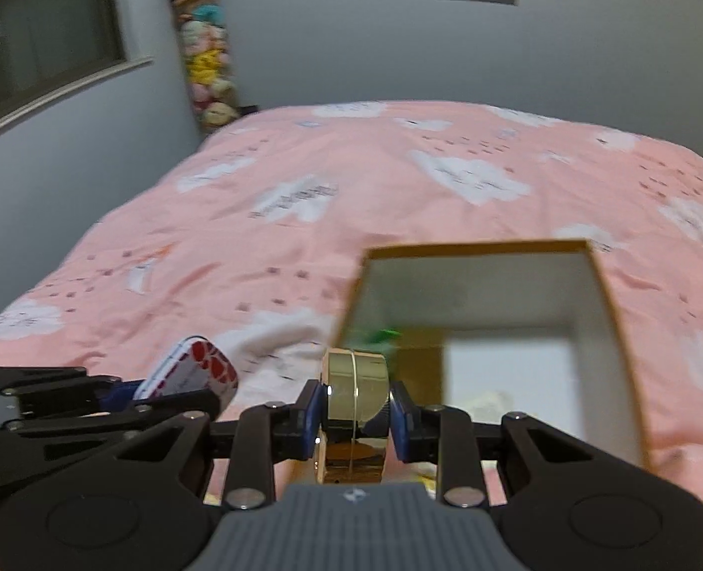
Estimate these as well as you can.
In terms of distance from the camera, does the round gold jar located at [355, 384] exceed the spot at [546, 443]?

yes

Tell me the distance from the viewpoint to the spot at [112, 154]. In centimetres, please.

roughly 142.8 cm

What's the range from the camera to the spot at [555, 436], in centimetres?

roughly 7.4 cm

Can you tell how far the spot at [161, 281] is from the camera, in centimetres?

roughly 53.0 cm

How far back from the lens is the spot at [485, 451], in centimetres?

roughly 8.4 cm

